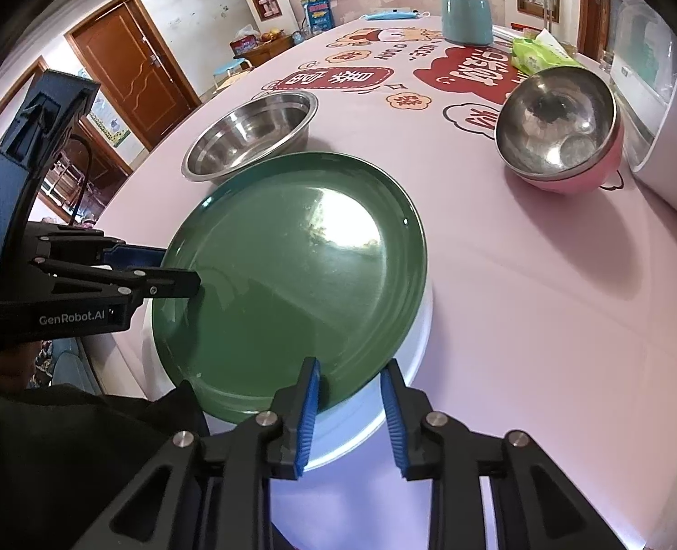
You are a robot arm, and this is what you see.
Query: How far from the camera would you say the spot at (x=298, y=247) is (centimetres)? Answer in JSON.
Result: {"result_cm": 16.1}
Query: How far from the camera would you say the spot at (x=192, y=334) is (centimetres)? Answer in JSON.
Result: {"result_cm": 15.3}
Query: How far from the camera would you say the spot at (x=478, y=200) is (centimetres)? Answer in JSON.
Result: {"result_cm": 19.2}
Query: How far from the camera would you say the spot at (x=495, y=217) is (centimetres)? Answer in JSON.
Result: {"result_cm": 18.2}
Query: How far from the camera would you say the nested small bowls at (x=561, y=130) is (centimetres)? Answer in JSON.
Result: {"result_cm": 15.4}
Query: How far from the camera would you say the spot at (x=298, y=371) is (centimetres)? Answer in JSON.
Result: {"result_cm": 12.8}
